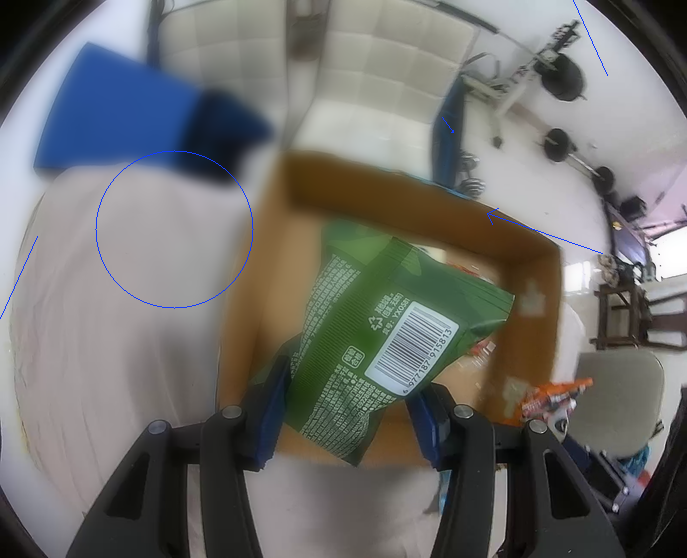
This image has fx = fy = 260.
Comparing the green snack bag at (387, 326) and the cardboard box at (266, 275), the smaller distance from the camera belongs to the green snack bag.
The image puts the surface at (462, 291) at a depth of 8 centimeters.
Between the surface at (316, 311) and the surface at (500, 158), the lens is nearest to the surface at (316, 311).
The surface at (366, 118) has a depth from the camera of 78 centimeters.
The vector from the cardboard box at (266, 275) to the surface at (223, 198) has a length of 13 centimeters.
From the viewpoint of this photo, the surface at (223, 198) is 29 centimeters away.
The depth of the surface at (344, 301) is 8 centimeters.
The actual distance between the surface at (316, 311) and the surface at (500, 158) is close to 182 centimeters.
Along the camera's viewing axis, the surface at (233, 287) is 18 centimeters out.
